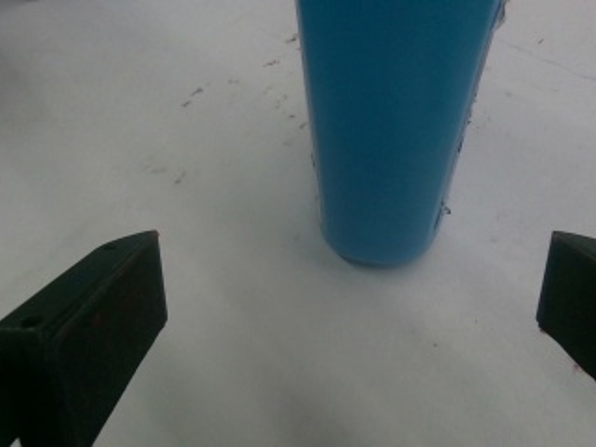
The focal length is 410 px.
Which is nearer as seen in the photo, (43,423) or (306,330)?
(43,423)

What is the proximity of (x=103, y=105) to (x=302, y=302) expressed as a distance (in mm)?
227

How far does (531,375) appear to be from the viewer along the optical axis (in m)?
0.18

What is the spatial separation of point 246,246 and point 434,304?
0.350 feet

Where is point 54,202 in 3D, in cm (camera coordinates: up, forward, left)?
(1.4, 27.2, 16.0)

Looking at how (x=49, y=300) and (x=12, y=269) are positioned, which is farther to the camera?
(x=12, y=269)

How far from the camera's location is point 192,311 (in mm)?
217

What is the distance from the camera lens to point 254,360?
7.83 inches

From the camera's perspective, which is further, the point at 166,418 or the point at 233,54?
the point at 233,54

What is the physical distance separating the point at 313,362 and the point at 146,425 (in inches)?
3.28

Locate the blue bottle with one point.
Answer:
(393, 131)

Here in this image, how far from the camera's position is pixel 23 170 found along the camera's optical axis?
291 millimetres

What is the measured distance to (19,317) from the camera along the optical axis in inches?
2.43

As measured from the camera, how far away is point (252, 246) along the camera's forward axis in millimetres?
233

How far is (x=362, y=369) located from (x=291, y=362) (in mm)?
34

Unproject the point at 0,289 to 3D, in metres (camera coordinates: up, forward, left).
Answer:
(-0.039, 0.241, 0.173)

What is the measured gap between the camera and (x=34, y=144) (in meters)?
0.30

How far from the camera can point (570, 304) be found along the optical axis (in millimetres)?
84
